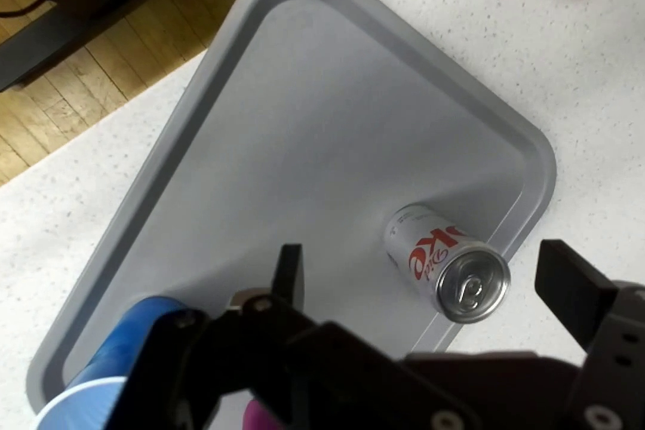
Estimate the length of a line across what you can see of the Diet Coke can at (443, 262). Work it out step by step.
Physical size ≈ 4.9 cm
Opposite edges: (420, 291), (466, 234)
Apparent size = sqrt((466 - 420)^2 + (291 - 234)^2) = 73 px
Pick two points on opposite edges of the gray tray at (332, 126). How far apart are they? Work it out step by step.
Physical size ≈ 30.3 cm
Opposite edges: (142, 168), (447, 342)
Apparent size = sqrt((447 - 142)^2 + (342 - 168)^2) = 351 px
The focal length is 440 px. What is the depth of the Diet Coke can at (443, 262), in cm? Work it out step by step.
Distance from the camera = focal length * physical size / apparent size = 440 * 4.9 / 73 = 29.5 cm
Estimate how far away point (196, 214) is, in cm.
33.6
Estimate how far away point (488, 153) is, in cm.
37.7
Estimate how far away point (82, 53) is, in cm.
104.8
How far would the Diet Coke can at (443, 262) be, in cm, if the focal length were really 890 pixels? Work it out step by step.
Distance from the camera = focal length * physical size / apparent size = 890 * 4.9 / 73 = 59.7 cm
